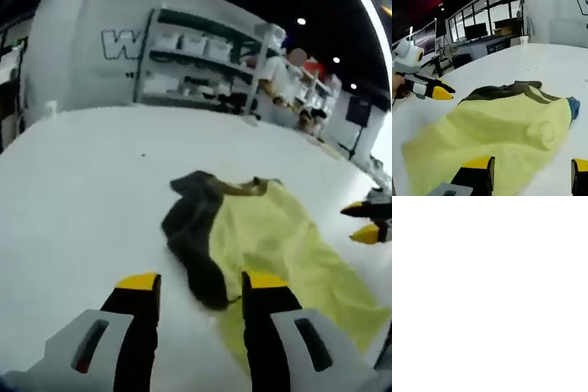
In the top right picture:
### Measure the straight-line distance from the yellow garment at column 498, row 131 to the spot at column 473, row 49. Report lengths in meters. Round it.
Somewhere around 2.54 m.

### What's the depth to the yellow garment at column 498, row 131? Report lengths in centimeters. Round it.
Roughly 22 cm.

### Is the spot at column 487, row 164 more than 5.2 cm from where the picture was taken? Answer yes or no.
Yes

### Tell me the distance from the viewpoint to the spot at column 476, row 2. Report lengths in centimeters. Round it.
Roughly 388 cm.

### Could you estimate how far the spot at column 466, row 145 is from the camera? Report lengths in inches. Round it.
The camera is 9 in from the spot at column 466, row 145.

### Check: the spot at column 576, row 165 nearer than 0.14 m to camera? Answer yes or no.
Yes

